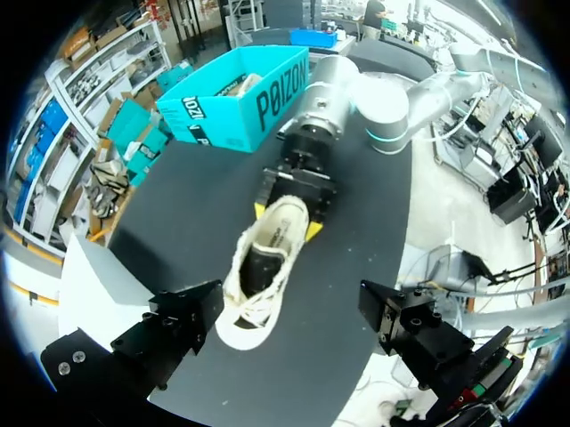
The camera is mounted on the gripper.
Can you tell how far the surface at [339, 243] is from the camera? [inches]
approx. 13.0 in

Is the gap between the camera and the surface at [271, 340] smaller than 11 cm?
nope

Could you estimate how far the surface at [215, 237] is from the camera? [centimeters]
approx. 34.3 cm

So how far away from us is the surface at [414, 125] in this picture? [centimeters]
approx. 30.4 cm

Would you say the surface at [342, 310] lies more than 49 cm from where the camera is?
nope

